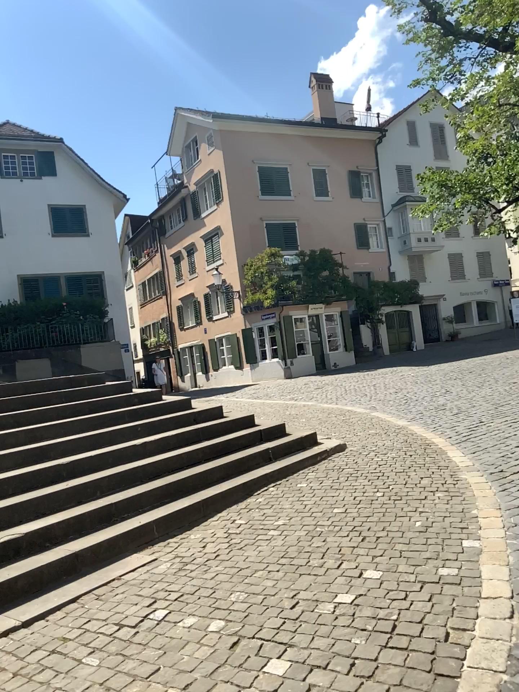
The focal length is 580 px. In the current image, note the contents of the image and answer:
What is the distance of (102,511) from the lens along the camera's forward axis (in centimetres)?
456

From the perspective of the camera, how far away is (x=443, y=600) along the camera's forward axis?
2.85 metres

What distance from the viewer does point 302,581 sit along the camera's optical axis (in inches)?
128

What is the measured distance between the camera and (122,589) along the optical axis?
3.45 meters

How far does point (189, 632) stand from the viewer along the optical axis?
9.26 ft

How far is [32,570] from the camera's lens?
3.69m

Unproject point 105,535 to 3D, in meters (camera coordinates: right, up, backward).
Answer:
(-1.15, -1.41, -4.26)

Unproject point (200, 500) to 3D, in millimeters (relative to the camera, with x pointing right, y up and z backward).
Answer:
(-520, -1342, -4957)

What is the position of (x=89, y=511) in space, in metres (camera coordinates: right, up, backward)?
(-1.34, -1.30, -4.50)

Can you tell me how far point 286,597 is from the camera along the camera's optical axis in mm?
3070

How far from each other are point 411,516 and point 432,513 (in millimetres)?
154

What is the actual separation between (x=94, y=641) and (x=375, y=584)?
4.86 feet

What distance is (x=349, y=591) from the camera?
3.05 m

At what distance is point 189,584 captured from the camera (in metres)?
3.39
